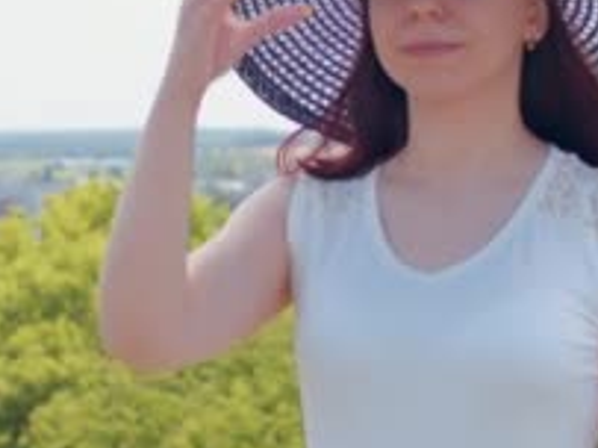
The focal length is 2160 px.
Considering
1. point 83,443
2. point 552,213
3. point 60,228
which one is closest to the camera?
point 552,213

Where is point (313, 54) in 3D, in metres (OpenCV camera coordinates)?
(0.02, -0.21, 2.63)

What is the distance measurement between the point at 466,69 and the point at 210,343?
405 millimetres

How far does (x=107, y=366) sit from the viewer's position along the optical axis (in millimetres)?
24590

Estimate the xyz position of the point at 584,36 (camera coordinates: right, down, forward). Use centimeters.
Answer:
(33, -22, 253)

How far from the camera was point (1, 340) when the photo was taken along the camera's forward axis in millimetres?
33554

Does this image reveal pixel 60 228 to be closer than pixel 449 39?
No

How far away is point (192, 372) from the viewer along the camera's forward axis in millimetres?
20262

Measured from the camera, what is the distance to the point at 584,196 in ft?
7.61

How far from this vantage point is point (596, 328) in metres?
2.24

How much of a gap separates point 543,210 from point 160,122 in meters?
0.42

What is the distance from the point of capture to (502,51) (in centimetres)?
236

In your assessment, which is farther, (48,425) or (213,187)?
(213,187)

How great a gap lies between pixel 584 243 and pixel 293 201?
1.08 feet

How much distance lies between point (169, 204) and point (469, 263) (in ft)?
1.05

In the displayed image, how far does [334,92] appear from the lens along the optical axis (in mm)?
2601

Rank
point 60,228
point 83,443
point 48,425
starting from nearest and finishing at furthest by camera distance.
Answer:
point 83,443, point 48,425, point 60,228

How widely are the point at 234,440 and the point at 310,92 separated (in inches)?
631

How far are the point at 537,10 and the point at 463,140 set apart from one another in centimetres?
19

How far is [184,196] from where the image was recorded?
2286 mm

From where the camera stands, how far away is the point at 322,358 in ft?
7.37

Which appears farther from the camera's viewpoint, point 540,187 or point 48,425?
point 48,425

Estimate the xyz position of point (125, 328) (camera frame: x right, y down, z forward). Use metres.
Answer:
(-0.19, 0.11, 2.30)
